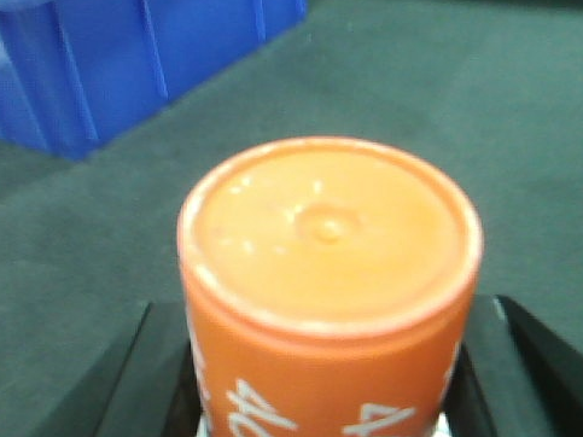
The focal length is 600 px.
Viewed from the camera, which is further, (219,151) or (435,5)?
(435,5)

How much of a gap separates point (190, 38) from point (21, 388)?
0.417 meters

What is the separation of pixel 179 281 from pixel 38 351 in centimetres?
9.7

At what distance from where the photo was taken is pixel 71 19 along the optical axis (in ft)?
1.690

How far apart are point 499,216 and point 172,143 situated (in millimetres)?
320

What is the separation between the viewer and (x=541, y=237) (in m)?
0.434

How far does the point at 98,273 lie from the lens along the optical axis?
44.6cm

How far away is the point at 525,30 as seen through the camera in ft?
2.465

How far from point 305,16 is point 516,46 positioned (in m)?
0.315

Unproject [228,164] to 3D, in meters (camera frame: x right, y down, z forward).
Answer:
(-0.010, -0.009, 0.095)

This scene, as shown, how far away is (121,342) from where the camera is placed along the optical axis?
0.094 m

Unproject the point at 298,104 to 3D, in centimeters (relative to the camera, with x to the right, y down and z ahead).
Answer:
(0.8, -12.4, 64.0)

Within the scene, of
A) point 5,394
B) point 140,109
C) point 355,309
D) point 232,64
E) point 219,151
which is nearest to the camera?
point 355,309

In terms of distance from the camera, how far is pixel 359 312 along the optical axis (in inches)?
2.81

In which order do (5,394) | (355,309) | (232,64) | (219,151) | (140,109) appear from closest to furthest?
(355,309), (5,394), (219,151), (140,109), (232,64)

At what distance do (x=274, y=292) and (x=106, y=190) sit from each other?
0.490 meters

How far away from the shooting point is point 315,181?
0.092 m

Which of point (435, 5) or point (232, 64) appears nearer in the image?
point (232, 64)

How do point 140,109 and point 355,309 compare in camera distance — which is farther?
point 140,109

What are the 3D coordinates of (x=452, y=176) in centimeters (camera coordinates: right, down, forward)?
(13.8, -3.6, 50.5)

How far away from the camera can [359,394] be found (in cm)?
7.5

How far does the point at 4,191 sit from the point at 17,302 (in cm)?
15.7

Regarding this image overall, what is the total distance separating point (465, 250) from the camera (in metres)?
0.080
